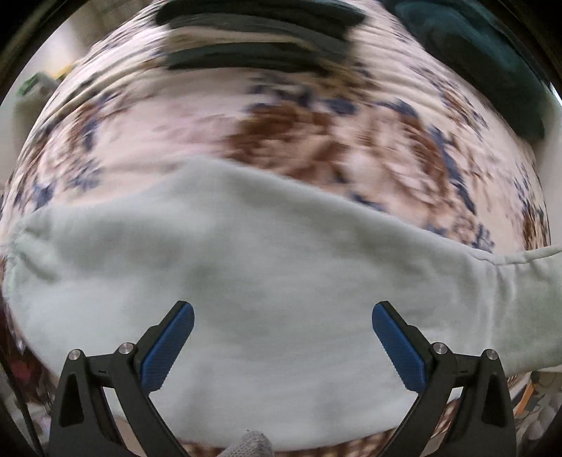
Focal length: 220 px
I'm wondering how far the surface at (368, 118) is from the surface at (393, 190). Give it in millimetres.
=> A straight line from the surface at (393, 190) to the surface at (368, 118) would be 109 mm long.
I'm wondering how far the surface at (407, 207) is from the surface at (227, 193). Give it in millimetres.
=> A straight line from the surface at (227, 193) to the surface at (407, 207) would be 198 mm long.
I'm wondering how far the surface at (275, 116) is from the surface at (179, 224). Give it in millimetres.
=> A straight line from the surface at (179, 224) to the surface at (275, 116) would be 167 mm long.
i need the depth for the surface at (368, 118)
Give it in millimetres.
=> Relative to the camera, the surface at (368, 118) sits at a depth of 245 mm.
Quick one: depth of the surface at (275, 116)? Give it in millimetres.
=> The distance between the lens and the surface at (275, 116) is 231 mm.
